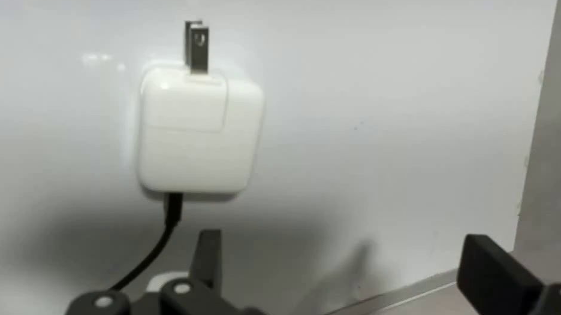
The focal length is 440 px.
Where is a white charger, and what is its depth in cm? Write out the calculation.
Position in the image: (200, 106)
Endpoints: (198, 192), (205, 26)
Apparent size = √((205 − 198)² + (192 − 26)²) = 166 px
Real size ≈ 6.0 cm
Depth = focal length × real size ÷ apparent size = 440 × 6.0 ÷ 166 = 15.9 cm
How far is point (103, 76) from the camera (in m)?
0.168
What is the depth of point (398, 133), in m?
0.220
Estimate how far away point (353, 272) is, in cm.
26.3
